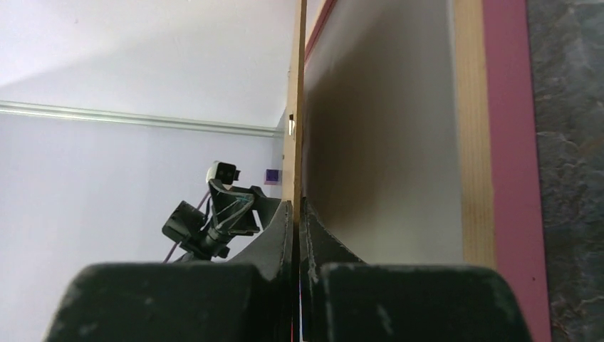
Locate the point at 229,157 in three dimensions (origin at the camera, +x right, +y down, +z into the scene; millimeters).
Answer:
(-240, -48, 1047)

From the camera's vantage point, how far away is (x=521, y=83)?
0.113 metres

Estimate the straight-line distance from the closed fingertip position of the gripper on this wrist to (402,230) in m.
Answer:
0.083

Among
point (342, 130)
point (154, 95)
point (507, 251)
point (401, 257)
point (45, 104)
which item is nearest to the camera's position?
point (507, 251)

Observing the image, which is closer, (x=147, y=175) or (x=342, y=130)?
(x=342, y=130)

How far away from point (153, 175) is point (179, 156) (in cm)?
10.2

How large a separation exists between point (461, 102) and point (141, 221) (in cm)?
102.9

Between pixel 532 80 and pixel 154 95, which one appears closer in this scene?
pixel 532 80

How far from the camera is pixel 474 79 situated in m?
0.116

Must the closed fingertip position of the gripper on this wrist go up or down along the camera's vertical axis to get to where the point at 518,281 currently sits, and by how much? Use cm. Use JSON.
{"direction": "down", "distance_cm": 2.0}

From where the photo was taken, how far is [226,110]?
907 millimetres

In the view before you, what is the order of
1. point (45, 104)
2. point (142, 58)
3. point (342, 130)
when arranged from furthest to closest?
point (45, 104) > point (142, 58) > point (342, 130)

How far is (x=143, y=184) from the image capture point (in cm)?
97.9

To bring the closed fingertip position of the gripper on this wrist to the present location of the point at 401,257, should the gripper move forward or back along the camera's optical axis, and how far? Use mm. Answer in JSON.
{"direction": "forward", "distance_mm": 44}

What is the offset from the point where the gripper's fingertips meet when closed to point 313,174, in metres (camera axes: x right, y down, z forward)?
(0.019, -0.013, 0.266)

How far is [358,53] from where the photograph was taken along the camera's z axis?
0.286m

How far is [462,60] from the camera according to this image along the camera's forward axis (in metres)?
0.124

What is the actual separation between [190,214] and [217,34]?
1.059ft

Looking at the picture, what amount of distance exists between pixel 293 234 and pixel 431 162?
105mm

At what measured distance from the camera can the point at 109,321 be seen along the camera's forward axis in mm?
30

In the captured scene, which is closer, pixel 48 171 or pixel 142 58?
pixel 142 58

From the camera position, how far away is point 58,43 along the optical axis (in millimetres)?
583

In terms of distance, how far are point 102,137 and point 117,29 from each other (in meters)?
0.557

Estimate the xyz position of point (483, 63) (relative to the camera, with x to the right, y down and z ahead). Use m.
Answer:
(0.067, -0.040, 0.112)

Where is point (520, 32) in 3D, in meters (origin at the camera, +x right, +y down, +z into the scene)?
(0.084, -0.053, 0.116)

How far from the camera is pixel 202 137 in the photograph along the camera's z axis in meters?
1.038

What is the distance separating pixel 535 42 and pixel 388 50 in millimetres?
124
